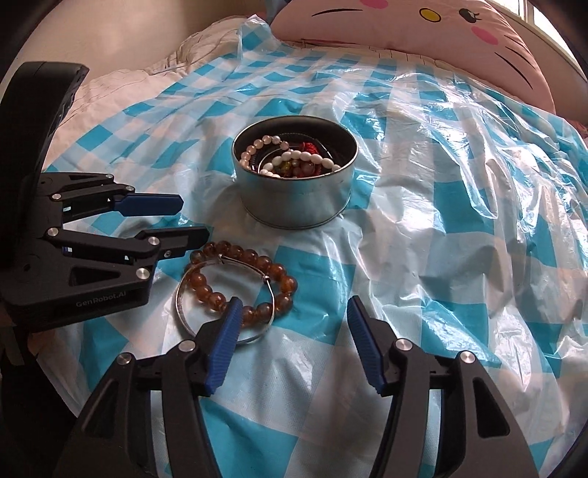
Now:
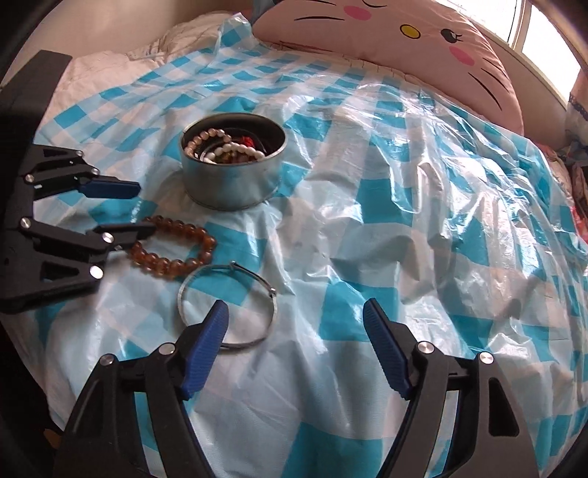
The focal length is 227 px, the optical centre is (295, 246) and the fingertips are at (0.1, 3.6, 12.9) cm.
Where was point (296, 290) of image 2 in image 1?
[389, 317]
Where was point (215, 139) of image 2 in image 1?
[270, 147]
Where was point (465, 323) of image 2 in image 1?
[540, 330]
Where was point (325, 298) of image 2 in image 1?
[421, 322]
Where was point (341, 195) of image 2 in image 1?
[419, 203]
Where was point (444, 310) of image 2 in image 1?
[523, 319]
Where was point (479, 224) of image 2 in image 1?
[544, 222]
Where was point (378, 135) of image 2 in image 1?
[436, 131]
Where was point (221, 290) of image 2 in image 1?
[309, 325]
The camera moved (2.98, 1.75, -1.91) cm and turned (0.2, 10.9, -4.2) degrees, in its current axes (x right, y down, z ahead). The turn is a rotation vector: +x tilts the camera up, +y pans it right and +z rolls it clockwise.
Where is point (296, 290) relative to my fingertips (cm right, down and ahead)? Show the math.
Same point in image 1: (389, 317)
Lens distortion: too large to triangulate
Estimated depth ≈ 14.4 cm
Right of the camera = (x - centre x) × depth / focal length = (296 - 295) × 14.4 / 227 = 0.1 cm
Down from the camera = (y - centre y) × depth / focal length = (290 - 246) × 14.4 / 227 = 2.8 cm
Offset = (right, down, depth) - fingertips = (0.1, 2.8, 14.4) - (0.1, 3.6, 12.9) = (0.0, -0.8, 1.5) cm
Between the fingers? no
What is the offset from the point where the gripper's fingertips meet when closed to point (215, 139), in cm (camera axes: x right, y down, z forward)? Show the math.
Same point in image 1: (270, 147)
Lens distortion: too large to triangulate
Estimated depth ≈ 19.6 cm
Right of the camera ≈ -7.9 cm
Down from the camera ≈ -10.5 cm
Offset = (right, down, depth) - fingertips = (-7.9, -10.5, 19.6) - (0.1, 3.6, 12.9) = (-8.0, -14.1, 6.7) cm
Between the fingers? no
